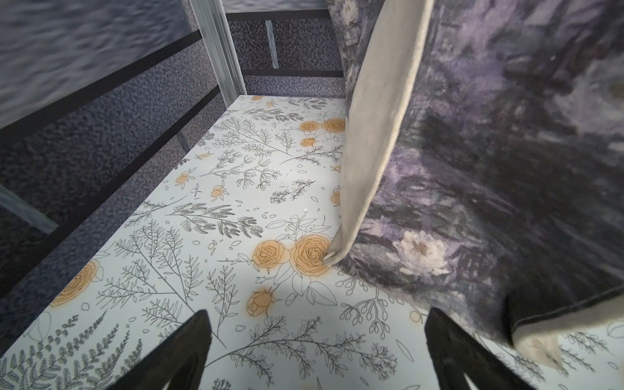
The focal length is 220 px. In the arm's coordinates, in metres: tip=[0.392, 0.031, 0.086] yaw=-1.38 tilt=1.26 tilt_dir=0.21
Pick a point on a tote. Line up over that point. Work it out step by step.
Tote: at (472, 168)
Going straight down, the gripper lands at: (322, 357)
Offset right in the image ≈ 0.091 m
Offset up in the image ≈ 0.067 m
Image right, in the arm's axes = (cos(yaw), sin(yaw)) = (cos(-1.38), sin(-1.38)) = (0.190, -0.982)
Image up, in the arm's axes = (-sin(yaw), cos(yaw)) = (0.982, 0.190)
Move = offset right * image right + offset up * image up = 0.091 * (0.190, -0.982) + 0.067 * (0.982, 0.190) = (0.083, -0.077) m
Target = tip + move = (0.392, 0.031) + (0.083, -0.077) = (0.475, -0.046) m
Length of the move = sqrt(0.083^2 + (-0.077)^2) = 0.113 m
Lined up to begin with (within 0.02 m)? 0.113 >= 0.02, so no
